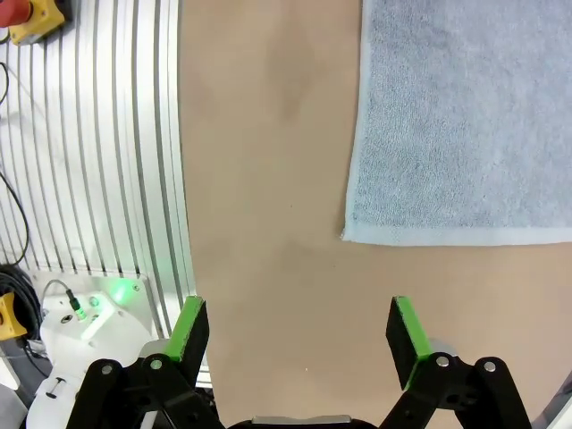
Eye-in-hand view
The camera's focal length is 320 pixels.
[request] Estimate the camera's range to the spot at pixel <338, 157>. Measure in mm. Write numbers in words.
[reply] two hundred thirty-seven millimetres
[request] For my depth test, please say which of the spot at pixel <525, 226> and the spot at pixel <144, 160> is the farther object.
[reply] the spot at pixel <144, 160>
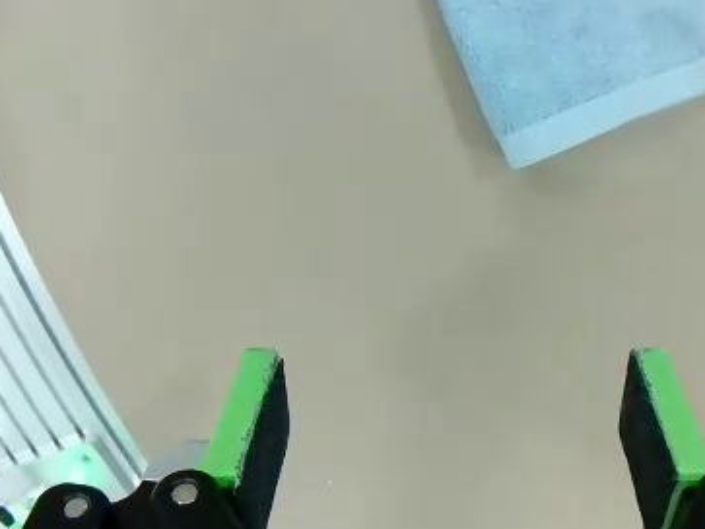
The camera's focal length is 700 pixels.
[request] Estimate the camera's range to the spot at pixel <88, 199>. Measure in mm. Write numbers in words.
[reply] three hundred seventy-eight millimetres
[request] For my depth test, please say which of the spot at pixel <183, 477> and the spot at pixel <28, 491> is the farther object.
[reply] the spot at pixel <28, 491>
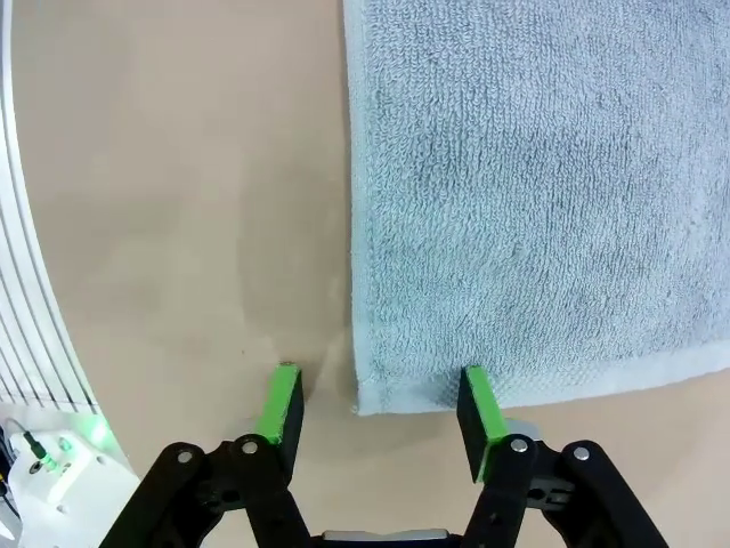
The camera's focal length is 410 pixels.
[request] Estimate the camera's range to the spot at pixel <381, 407>. Measure in mm. Write numbers in words.
[reply] one hundred fifty-five millimetres
[request] For my depth test, please say which of the spot at pixel <592, 391> and the spot at pixel <200, 268> is the farther object.
[reply] the spot at pixel <592, 391>
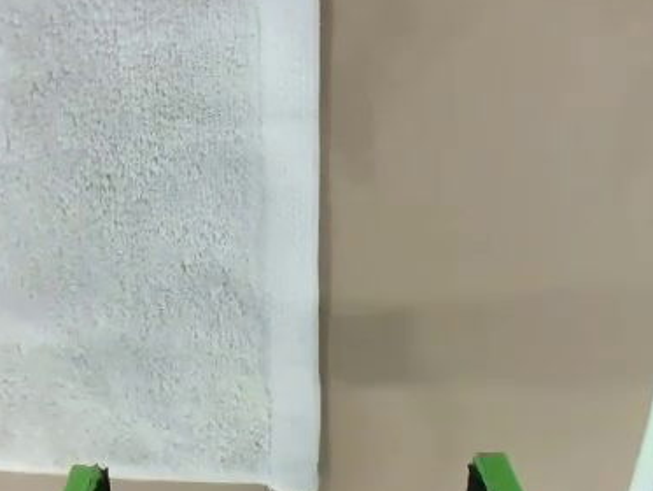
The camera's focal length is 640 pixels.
[request] Estimate the camera's range to the spot at pixel <557, 258>. Measure in mm. Write numbers in words.
[reply] one hundred ninety-six millimetres
